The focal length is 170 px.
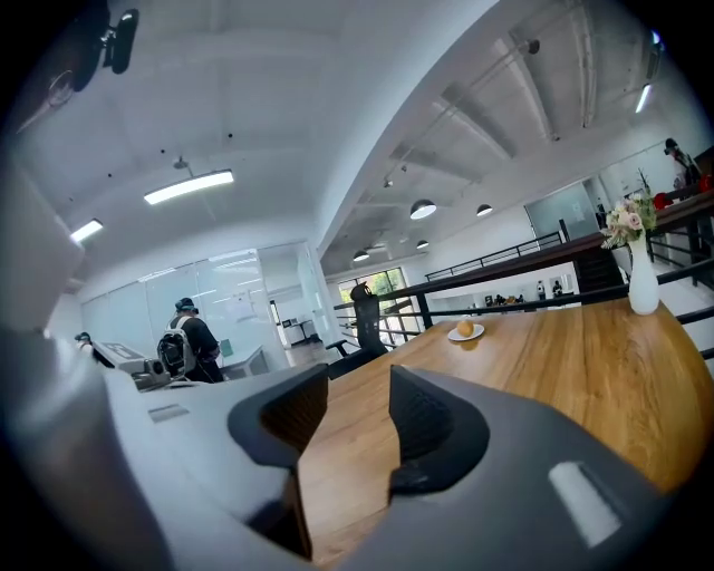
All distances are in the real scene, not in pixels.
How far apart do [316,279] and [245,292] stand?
125.1 cm

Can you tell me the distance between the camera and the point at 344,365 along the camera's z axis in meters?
1.429

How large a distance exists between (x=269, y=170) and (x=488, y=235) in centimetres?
726.3

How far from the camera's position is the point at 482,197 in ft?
16.618

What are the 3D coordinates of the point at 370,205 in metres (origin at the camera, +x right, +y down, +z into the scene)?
(0.322, -2.271, 4.628)

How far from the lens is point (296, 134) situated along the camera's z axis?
1.994 meters

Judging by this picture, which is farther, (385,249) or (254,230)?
(385,249)

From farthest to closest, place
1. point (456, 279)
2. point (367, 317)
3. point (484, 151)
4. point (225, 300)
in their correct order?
point (484, 151)
point (225, 300)
point (367, 317)
point (456, 279)

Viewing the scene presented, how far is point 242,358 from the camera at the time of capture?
1712 mm

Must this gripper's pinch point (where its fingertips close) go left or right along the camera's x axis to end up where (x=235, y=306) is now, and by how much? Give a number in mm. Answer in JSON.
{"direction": "left", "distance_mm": 2057}

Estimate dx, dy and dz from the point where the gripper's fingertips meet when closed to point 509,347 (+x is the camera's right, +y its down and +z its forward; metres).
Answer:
(0.517, 0.164, 0.338)

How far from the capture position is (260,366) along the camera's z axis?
7.452 feet

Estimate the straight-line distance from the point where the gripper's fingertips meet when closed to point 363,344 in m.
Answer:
1.668

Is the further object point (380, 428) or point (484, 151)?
point (484, 151)

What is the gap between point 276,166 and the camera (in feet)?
8.003

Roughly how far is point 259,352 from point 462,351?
275.6 cm

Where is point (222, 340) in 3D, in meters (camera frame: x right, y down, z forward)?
(-2.163, 0.896, 2.157)

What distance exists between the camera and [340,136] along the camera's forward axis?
1.527 meters

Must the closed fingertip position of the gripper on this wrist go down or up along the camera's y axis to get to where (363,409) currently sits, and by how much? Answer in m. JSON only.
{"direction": "down", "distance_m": 0.329}

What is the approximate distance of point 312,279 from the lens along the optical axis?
313.3 cm

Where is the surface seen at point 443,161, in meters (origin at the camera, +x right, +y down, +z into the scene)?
(2.215, -3.259, 3.623)

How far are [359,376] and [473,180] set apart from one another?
22.484ft

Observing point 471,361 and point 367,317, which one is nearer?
point 471,361

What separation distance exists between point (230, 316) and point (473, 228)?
26.724 feet

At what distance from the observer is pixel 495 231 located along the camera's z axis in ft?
17.100

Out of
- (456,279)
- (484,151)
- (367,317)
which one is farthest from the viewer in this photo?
(484,151)

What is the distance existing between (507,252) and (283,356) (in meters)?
7.519
